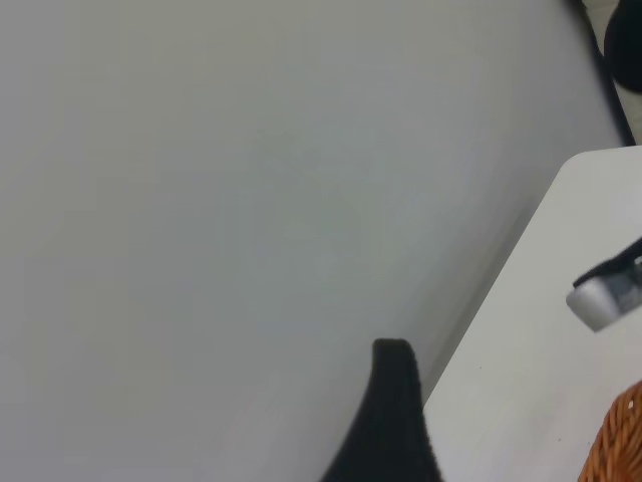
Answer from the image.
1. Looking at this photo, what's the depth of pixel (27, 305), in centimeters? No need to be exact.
45 cm
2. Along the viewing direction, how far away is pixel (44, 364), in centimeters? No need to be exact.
46 cm
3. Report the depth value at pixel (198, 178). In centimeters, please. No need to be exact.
53 cm
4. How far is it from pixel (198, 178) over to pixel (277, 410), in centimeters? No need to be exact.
24 cm
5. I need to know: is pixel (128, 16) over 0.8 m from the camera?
no
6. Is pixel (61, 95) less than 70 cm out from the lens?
yes
